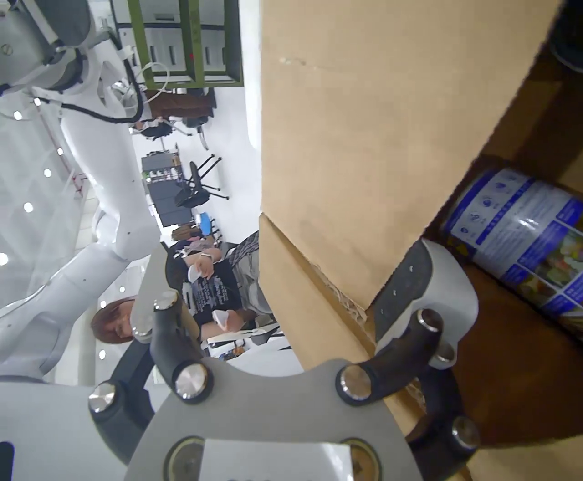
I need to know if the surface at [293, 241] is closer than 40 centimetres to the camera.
yes
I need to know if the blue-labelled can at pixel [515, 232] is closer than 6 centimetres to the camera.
no
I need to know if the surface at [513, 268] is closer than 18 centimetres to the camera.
yes
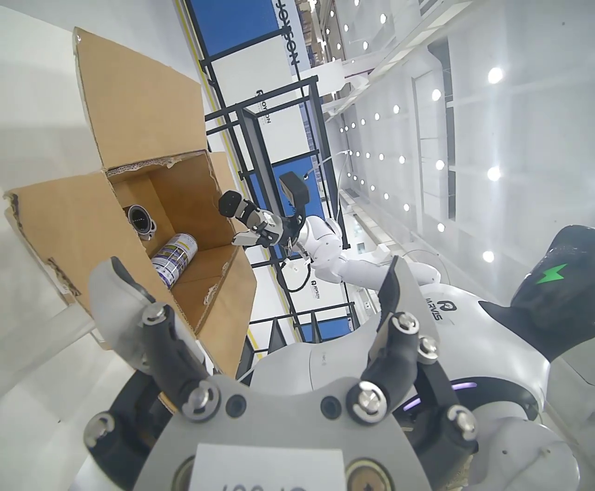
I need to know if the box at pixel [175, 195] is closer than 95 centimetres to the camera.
yes
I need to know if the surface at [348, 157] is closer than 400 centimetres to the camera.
no
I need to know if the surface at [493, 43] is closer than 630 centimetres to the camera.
yes
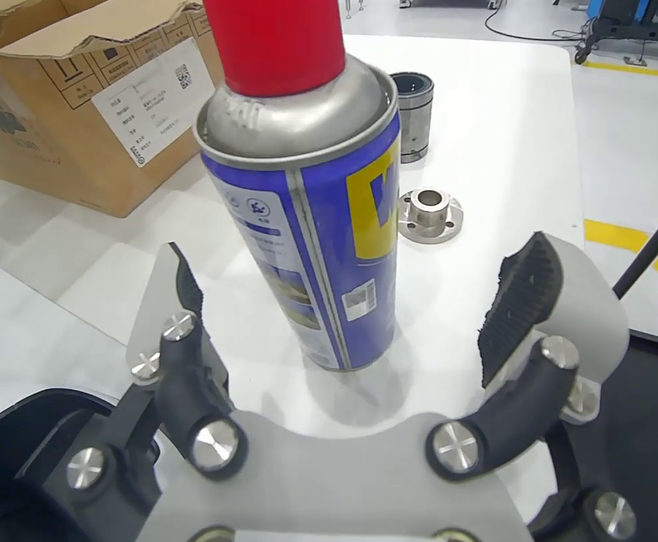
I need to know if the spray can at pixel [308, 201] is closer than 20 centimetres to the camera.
yes
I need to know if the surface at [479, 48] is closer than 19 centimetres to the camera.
no
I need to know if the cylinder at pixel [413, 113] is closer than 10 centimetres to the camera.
no
